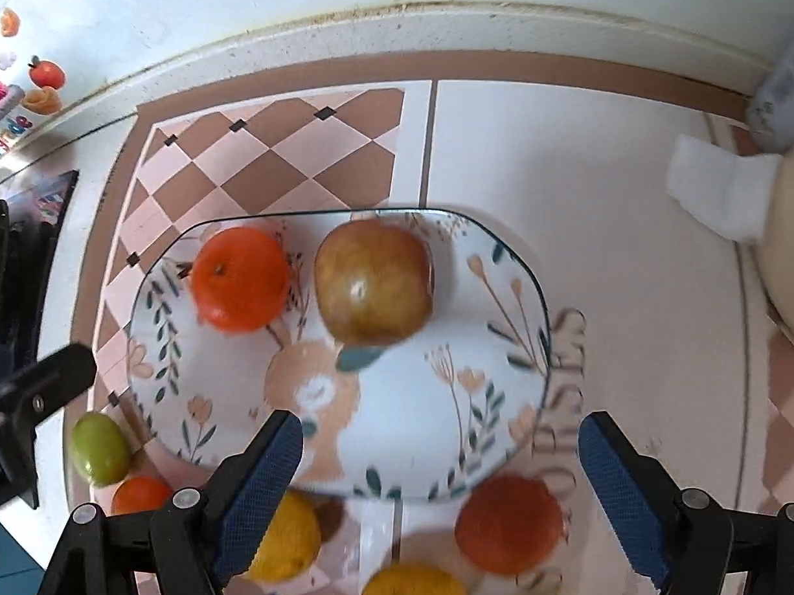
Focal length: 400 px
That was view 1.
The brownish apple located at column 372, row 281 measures 5.4 cm across.
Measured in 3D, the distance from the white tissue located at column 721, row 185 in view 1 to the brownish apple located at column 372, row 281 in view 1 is 24.8 cm.
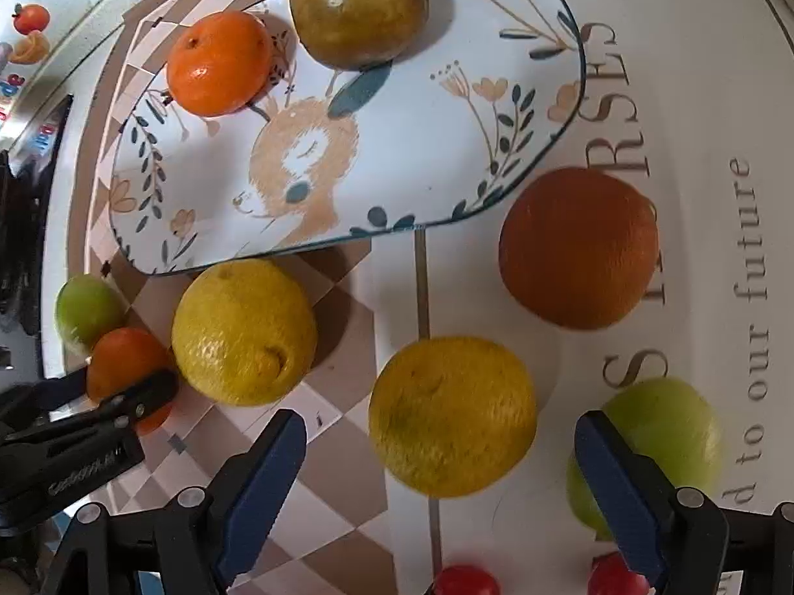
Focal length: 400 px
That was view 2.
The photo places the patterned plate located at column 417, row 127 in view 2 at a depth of 16.2 cm.
